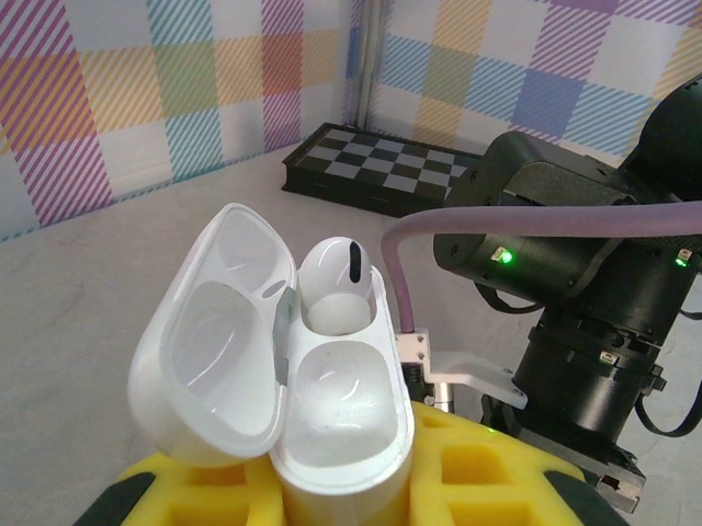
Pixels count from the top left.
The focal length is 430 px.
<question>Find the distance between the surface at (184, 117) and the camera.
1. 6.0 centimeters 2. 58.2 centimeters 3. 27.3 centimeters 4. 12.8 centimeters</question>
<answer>2</answer>
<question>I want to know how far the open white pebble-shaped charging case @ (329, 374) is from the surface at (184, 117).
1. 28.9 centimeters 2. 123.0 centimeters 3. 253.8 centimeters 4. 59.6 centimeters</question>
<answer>4</answer>
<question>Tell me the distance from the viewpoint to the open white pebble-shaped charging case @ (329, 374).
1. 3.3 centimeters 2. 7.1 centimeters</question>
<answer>2</answer>
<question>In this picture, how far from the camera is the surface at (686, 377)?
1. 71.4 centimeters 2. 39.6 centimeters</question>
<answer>2</answer>
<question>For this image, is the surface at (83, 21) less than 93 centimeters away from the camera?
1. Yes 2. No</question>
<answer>1</answer>
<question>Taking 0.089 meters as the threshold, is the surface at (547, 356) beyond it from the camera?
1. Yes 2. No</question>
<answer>1</answer>
